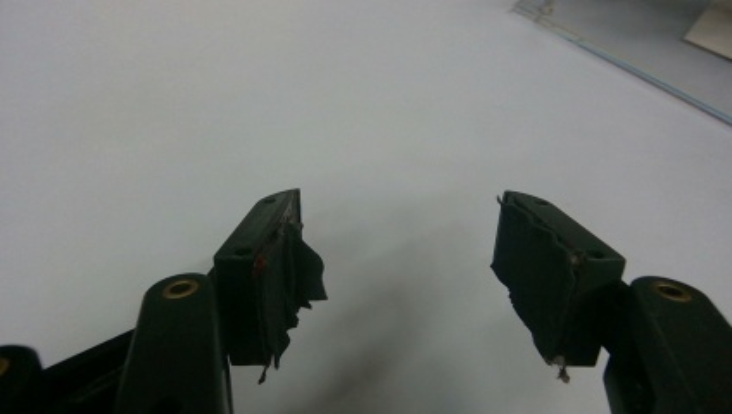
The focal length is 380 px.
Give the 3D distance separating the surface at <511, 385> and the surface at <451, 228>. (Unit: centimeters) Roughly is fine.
6 centimeters.
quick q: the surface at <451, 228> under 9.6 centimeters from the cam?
No.
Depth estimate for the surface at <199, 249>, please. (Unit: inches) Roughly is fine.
5 inches.
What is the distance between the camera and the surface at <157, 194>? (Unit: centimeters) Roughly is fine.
15 centimeters.
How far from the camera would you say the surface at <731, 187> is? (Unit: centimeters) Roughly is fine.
17 centimeters.
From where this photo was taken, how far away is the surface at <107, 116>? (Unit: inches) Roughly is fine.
7 inches.
